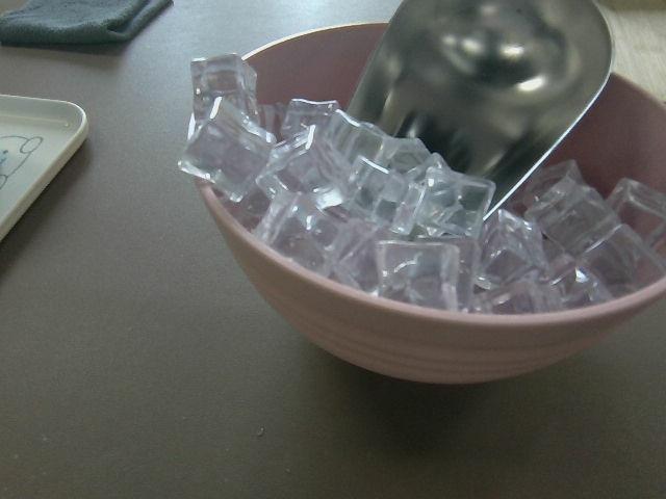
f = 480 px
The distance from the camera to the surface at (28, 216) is 302 mm.
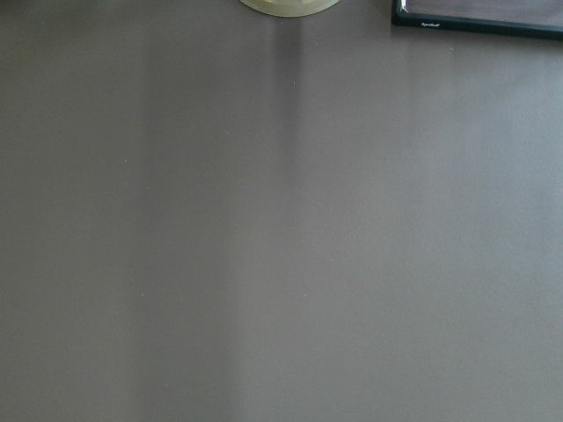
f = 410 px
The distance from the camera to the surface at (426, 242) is 369 mm.
